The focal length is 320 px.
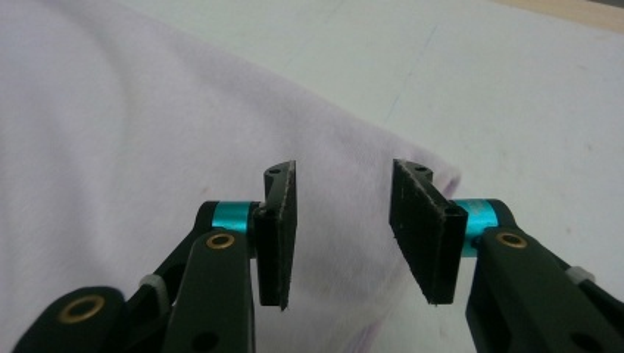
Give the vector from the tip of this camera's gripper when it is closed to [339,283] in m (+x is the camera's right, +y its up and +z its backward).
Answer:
(0.003, -0.035, -0.017)

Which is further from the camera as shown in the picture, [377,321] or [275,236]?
[377,321]

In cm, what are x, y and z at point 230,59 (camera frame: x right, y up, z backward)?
(-5.1, 7.5, -20.3)

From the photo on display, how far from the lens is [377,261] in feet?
0.44

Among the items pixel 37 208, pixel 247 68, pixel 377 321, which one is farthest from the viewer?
pixel 247 68

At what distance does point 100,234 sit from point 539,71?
0.842 feet

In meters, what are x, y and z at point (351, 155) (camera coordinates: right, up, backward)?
(0.020, 0.011, -0.162)

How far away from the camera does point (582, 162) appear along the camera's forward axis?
0.16m

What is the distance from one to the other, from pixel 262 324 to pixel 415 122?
0.12 m

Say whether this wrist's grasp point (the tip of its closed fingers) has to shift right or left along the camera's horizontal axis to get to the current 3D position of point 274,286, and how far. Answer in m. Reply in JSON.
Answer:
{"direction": "left", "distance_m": 0.018}

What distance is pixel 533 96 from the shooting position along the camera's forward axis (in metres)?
0.18

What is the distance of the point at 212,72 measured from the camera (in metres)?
0.20

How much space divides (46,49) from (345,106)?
206 mm

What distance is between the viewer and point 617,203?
0.488 ft

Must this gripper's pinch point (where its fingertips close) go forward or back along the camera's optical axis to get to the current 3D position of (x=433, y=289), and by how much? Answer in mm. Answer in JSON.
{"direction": "back", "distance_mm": 36}

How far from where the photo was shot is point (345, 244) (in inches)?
5.43

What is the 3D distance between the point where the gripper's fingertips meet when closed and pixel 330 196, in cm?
3.8

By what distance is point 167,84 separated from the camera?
19.2 cm

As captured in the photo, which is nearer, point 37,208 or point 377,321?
point 377,321

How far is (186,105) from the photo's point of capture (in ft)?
0.60

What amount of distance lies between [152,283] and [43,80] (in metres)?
0.21

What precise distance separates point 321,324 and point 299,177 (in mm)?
67

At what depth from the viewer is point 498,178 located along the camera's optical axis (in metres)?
0.16

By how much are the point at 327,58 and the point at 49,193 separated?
16.7 centimetres

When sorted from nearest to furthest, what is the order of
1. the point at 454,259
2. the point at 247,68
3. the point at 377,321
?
1. the point at 454,259
2. the point at 377,321
3. the point at 247,68

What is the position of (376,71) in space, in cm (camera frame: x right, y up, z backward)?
(4.0, 6.5, -19.4)

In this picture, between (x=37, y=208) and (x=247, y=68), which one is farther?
(x=247, y=68)
